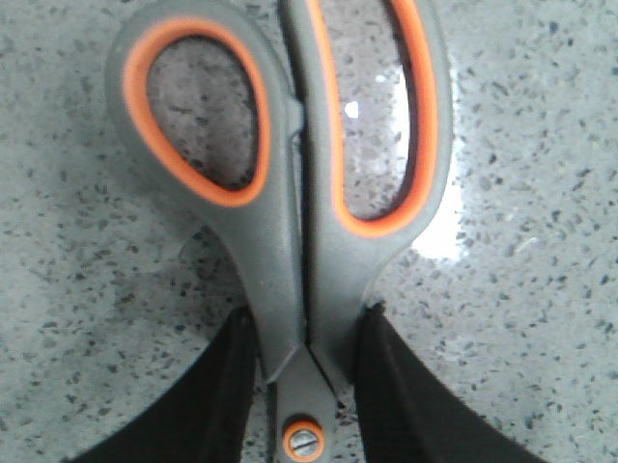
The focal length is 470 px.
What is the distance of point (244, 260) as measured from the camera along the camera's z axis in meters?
0.11

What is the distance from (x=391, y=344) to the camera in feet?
0.32

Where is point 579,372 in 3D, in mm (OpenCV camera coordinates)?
(71, 42, 126)

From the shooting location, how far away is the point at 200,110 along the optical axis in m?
0.12

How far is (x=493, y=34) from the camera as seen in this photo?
0.374ft

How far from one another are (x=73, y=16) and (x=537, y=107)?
0.11 m

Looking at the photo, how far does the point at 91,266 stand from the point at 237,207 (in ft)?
0.15

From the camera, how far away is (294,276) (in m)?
0.11

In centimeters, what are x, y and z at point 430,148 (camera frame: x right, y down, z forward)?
(2.8, -1.5, 10.9)

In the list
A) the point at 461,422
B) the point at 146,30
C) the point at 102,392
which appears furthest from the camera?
the point at 102,392

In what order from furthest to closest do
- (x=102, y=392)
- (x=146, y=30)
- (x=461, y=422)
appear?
(x=102, y=392), (x=146, y=30), (x=461, y=422)

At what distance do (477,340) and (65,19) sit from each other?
5.08 inches

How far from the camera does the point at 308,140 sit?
0.11 m

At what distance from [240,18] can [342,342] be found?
77 millimetres

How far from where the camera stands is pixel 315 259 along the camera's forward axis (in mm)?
108

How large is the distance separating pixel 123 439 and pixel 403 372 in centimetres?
4.7

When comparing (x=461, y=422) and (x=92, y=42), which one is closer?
(x=461, y=422)

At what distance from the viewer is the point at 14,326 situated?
0.12 metres

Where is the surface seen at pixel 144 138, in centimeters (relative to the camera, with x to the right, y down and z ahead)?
(-3.7, -1.6, 10.6)

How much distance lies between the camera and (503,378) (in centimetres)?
12.6

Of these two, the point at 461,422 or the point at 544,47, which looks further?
the point at 544,47

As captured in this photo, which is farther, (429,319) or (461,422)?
(429,319)
